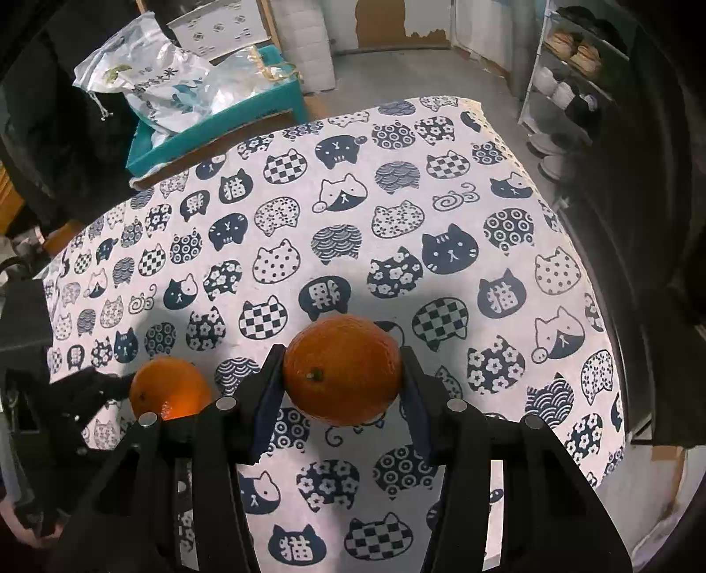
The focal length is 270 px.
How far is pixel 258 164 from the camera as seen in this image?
0.765 ft

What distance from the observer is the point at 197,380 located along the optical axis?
0.516 feet

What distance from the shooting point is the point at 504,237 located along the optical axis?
171mm

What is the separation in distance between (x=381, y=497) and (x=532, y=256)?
0.194 meters

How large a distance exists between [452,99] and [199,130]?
38.4 cm

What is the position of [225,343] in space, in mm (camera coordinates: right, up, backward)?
(-92, -46, -198)

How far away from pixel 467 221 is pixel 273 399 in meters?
0.177

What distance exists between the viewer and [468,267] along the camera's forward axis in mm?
177

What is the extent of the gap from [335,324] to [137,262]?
26.1cm

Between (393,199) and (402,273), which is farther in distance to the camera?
(393,199)

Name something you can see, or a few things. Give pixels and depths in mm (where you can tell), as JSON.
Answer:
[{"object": "teal box", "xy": [212, 128], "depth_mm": 363}, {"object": "shelf rack", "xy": [569, 75]}]

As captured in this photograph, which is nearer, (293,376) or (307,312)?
(293,376)

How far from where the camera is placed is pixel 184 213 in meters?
0.243

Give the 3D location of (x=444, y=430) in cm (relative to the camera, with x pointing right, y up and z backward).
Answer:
(3.0, -4.3, -6.9)

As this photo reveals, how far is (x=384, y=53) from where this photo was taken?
3.537 ft

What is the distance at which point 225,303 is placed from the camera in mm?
211

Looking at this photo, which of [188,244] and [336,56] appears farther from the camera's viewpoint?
[336,56]

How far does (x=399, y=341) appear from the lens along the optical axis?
0.177 m
